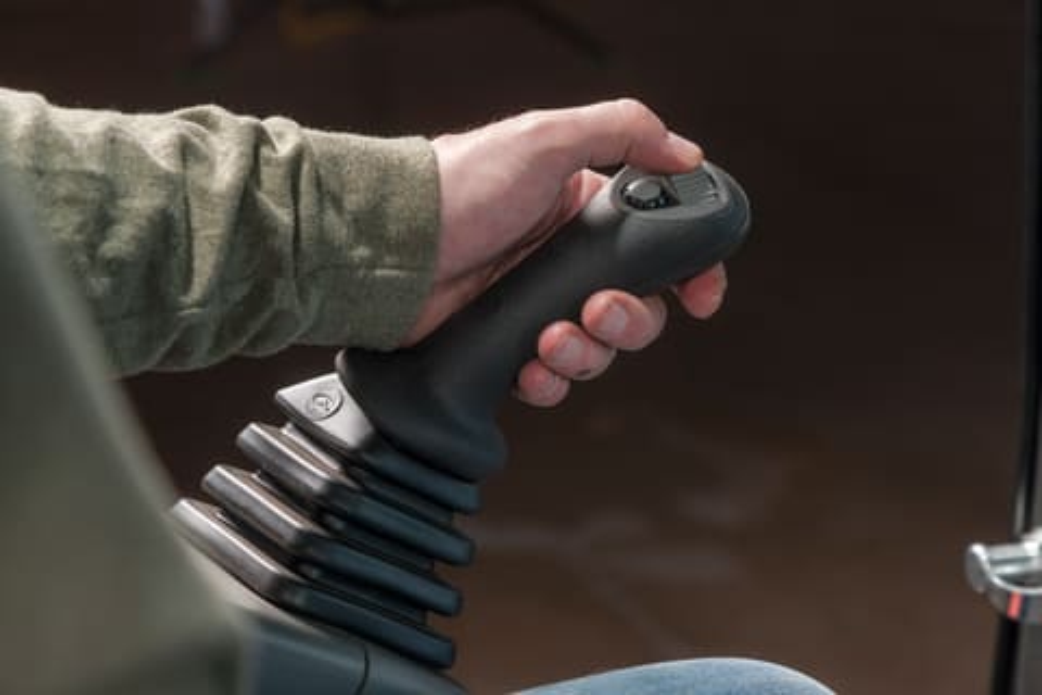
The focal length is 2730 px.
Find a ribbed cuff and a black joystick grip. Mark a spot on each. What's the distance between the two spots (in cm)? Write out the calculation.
Ribbed cuff: pixel (374, 237), depth ≈ 104.9 cm
Black joystick grip: pixel (532, 298), depth ≈ 103.5 cm
Difference across the image ≈ 6.5 cm
Depth difference = 104.9 - 103.5 = 1.4 cm
Total distance = √(difference across the image² + depth difference²) = √(6.5² + 1.4²) = 6.6 cm
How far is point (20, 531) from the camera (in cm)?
61.1
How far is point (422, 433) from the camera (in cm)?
101.8
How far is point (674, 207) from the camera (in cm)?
106.0
